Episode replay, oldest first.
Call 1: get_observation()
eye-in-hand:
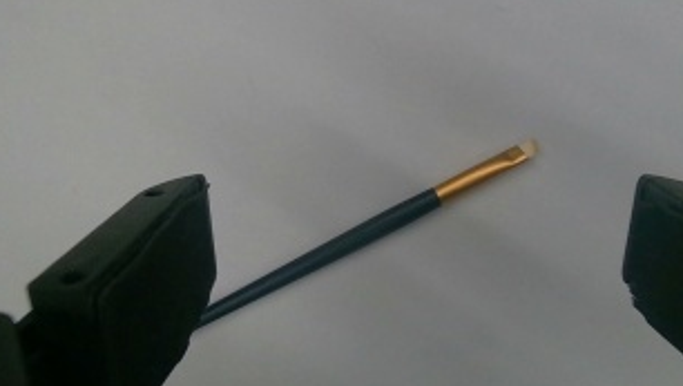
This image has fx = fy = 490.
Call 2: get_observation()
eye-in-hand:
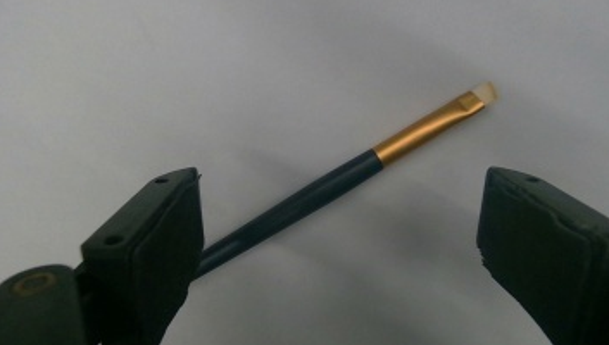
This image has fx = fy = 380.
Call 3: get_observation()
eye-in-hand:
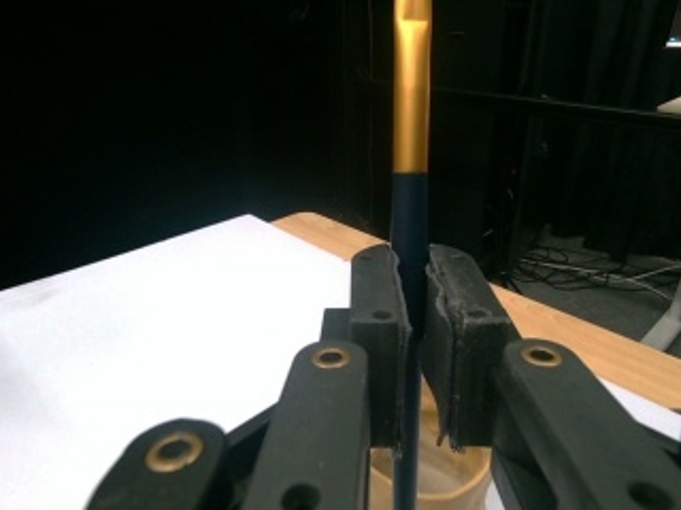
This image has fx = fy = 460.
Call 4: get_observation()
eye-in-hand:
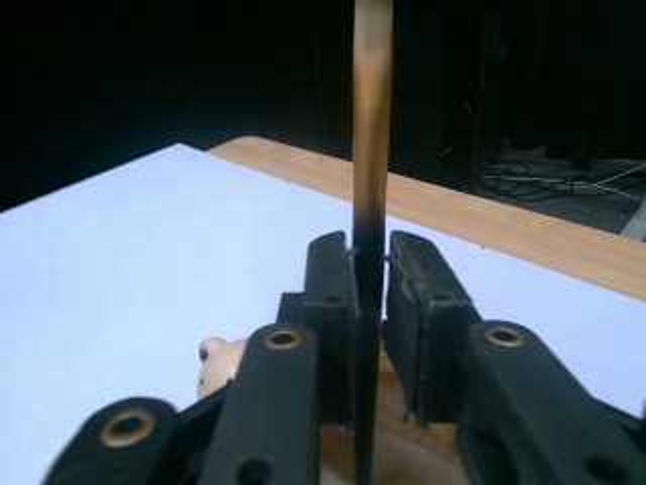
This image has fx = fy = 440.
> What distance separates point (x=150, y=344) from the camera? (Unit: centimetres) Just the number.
26
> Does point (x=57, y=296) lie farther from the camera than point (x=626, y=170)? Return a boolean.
False
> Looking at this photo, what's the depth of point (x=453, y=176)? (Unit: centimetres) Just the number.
172
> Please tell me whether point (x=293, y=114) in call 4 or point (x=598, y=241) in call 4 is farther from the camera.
point (x=293, y=114) in call 4
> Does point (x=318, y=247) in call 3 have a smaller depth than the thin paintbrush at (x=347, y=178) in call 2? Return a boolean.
False
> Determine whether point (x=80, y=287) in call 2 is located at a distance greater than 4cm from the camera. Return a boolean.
True
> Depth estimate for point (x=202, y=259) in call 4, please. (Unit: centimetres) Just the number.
33
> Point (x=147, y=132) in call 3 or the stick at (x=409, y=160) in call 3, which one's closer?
stick at (x=409, y=160) in call 3
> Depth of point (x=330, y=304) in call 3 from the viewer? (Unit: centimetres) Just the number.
45
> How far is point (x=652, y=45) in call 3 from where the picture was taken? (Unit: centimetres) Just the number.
157
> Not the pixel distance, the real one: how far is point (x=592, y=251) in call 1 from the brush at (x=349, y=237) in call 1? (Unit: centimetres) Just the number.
9
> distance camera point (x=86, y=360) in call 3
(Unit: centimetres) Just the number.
39
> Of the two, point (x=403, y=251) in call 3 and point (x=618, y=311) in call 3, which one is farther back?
point (x=618, y=311) in call 3
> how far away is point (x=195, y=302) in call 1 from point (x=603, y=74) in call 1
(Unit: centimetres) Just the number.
16
